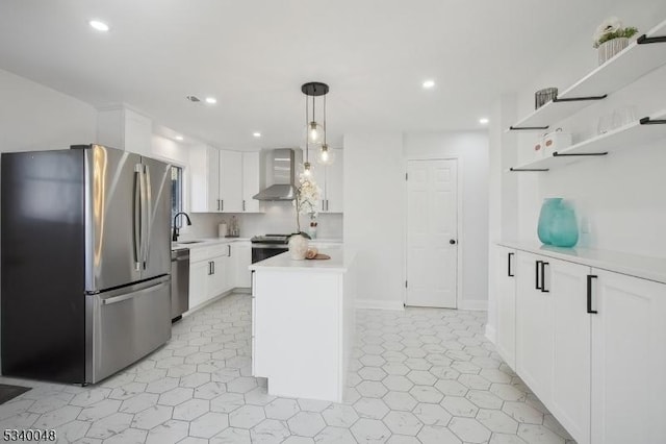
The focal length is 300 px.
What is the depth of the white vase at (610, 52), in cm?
148.3
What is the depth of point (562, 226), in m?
1.948
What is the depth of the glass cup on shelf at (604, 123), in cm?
164.8
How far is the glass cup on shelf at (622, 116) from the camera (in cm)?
154.9
